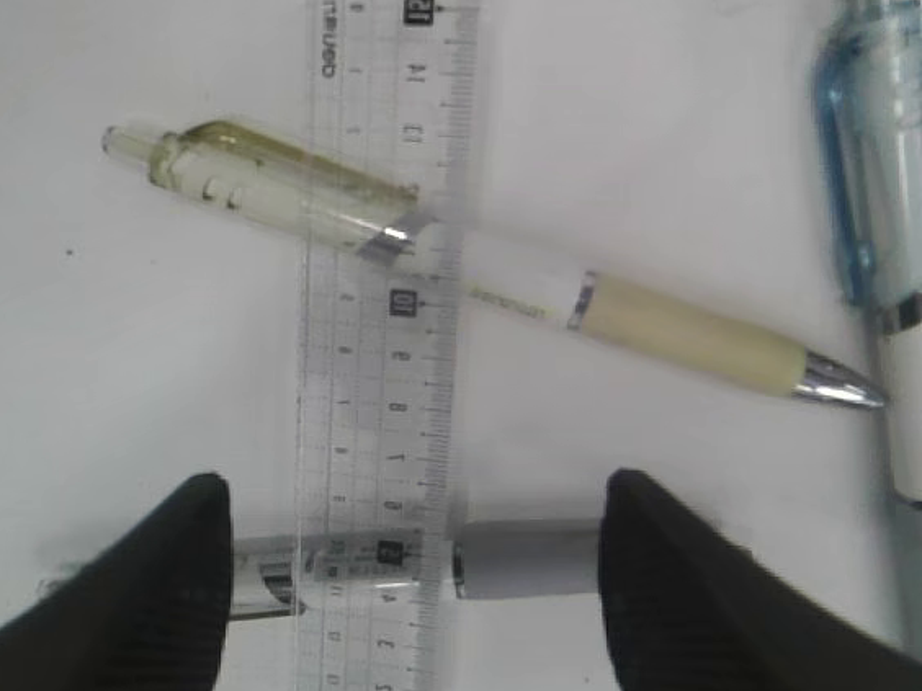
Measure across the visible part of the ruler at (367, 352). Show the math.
Real size ≈ 3.1 cm
Endpoints: (302, 351), (454, 355)
Size in the image = √((454 - 302)² + (355 - 351)²) = 152 px
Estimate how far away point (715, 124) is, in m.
0.140
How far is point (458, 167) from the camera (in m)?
0.149
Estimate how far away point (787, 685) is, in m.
0.068
